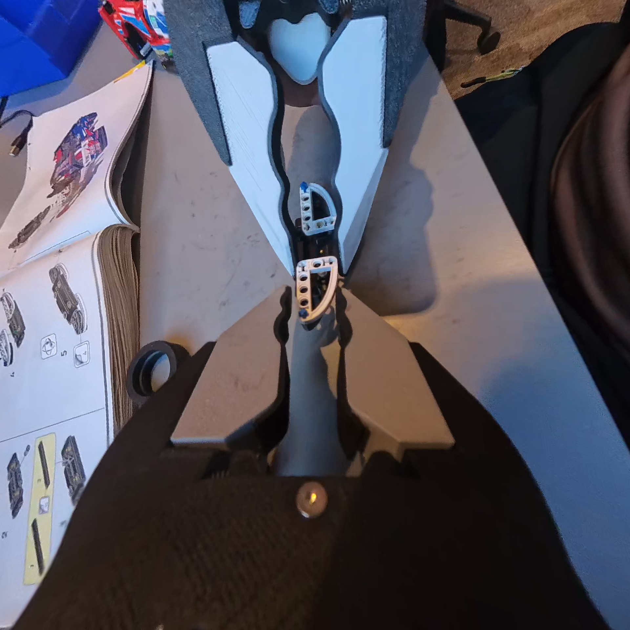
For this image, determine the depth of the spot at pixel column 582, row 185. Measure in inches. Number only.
7

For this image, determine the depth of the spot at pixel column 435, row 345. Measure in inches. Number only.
6

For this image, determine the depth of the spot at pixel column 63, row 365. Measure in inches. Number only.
7

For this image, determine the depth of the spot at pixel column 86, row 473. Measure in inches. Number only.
7

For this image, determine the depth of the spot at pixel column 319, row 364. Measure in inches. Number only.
6

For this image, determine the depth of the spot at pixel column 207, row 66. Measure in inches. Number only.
4

